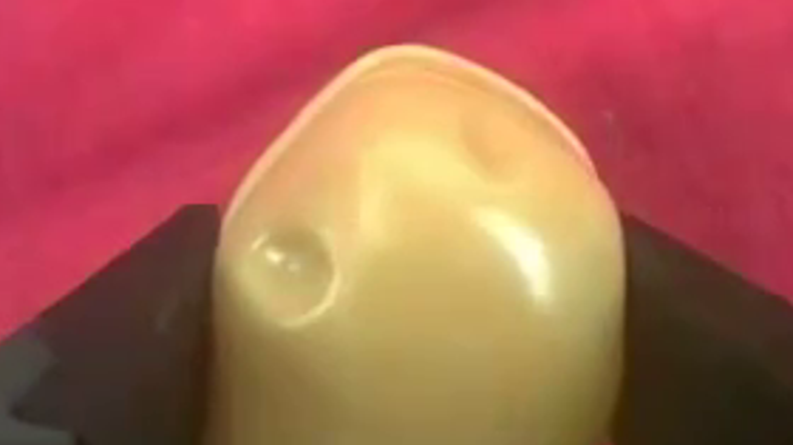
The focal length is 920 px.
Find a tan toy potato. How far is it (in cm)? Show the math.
Location: (420, 267)
Opposite edges: (216, 332), (618, 357)
Span in pixels = sqrt((618 - 216)**2 + (357 - 332)**2) = 403 px
Actual span ~ 3.7 cm
Distance = focal length * actual span / span in pixels = 920 * 3.7 / 403 = 8.4 cm
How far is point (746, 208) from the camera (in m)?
0.113
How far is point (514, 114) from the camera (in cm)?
9.1
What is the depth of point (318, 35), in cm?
11.8
